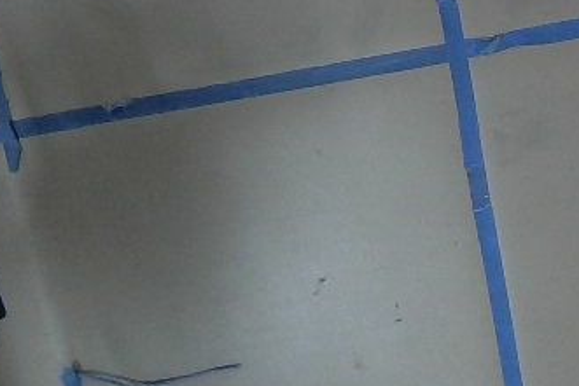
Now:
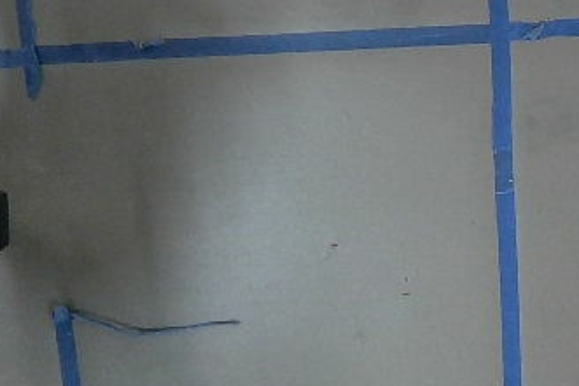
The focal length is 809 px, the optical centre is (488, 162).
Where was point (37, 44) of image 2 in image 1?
[12, 119]
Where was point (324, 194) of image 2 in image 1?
[305, 231]
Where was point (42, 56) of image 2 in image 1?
[19, 130]
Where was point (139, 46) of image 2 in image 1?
[109, 108]
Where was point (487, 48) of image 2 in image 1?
[445, 68]
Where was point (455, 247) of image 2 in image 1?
[441, 268]
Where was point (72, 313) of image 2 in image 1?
[80, 374]
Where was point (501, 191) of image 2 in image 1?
[479, 208]
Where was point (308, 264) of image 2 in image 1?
[299, 301]
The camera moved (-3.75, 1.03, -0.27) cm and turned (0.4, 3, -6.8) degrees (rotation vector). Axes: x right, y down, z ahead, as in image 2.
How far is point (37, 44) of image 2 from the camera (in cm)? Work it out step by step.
Same point in image 1: (12, 119)
Lens distortion: small
Corrected for the turn = (12, 119) rotated by (-0.4, -3, 6.8) degrees = (-38, 63)
Shift in x = -38 - 37 = -75 px
Pixels from centre = -38 - 488 = -526 px
Depth = (focal length · move right - pixels from centre · move ahead) / shift = (809 · (-3.75) - (-526) · (-0.27)) / (-75) = (-3033.75 - 142.02) / (-75) = -3175.77 / (-75) = 42.3 cm
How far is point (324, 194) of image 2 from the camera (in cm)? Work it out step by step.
Same point in image 1: (305, 231)
Lens distortion: small
Corrected for the turn = (305, 231) rotated by (-0.4, -3, 6.8) degrees = (253, 213)
Shift in x = 253 - 324 = -71 px
Pixels from centre = 253 - 488 = -235 px
Depth = (focal length · move right - pixels from centre · move ahead) / shift = (809 · (-3.75) - (-235) · (-0.27)) / (-71) = (-3033.75 - 63.45) / (-71) = -3097.2 / (-71) = 43.6 cm
